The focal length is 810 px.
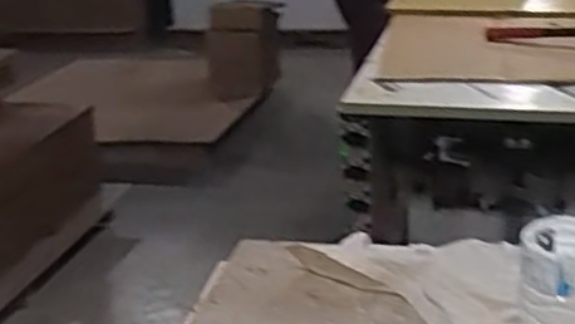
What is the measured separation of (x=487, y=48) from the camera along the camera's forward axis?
149.1cm

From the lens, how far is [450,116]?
125.7cm

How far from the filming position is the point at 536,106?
1213 millimetres

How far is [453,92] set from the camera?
129.1 cm

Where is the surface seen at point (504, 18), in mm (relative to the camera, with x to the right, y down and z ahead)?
(468, -312, 1693)

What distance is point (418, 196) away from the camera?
168.1 cm

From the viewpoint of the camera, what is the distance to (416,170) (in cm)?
169.1

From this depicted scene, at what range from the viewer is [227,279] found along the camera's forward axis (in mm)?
757

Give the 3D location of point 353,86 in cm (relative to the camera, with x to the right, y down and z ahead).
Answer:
(11.2, -12.7, 134.1)

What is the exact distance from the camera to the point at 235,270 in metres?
0.774

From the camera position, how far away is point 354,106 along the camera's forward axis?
131.0 cm

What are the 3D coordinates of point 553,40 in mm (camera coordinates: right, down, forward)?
(510, -234, 1495)
